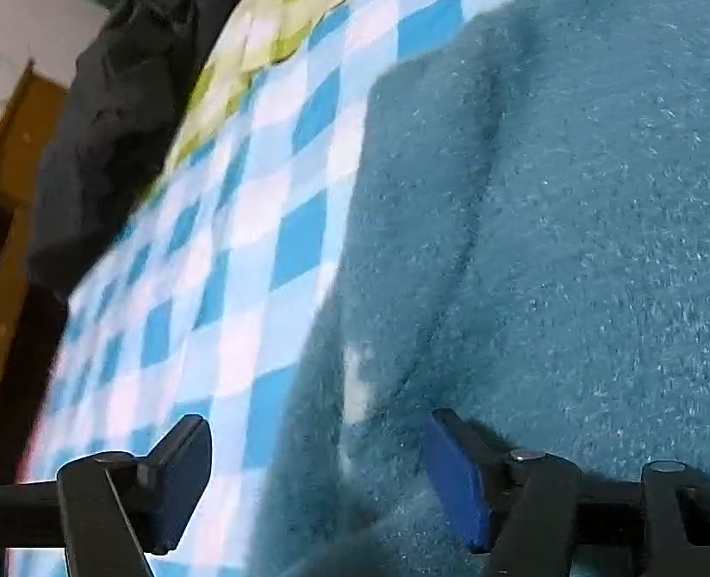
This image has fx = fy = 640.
more distant of the point at (280, 27) / the point at (207, 543): point at (280, 27)
estimated depth of the point at (556, 546) (mm): 73
farther of the point at (252, 268) and the point at (183, 307): point at (183, 307)
the point at (97, 563) camera depth (mm): 65
camera-to-point at (83, 382) distance (mm): 690
3D dist the point at (252, 268) to the point at (183, 307) (mm): 113
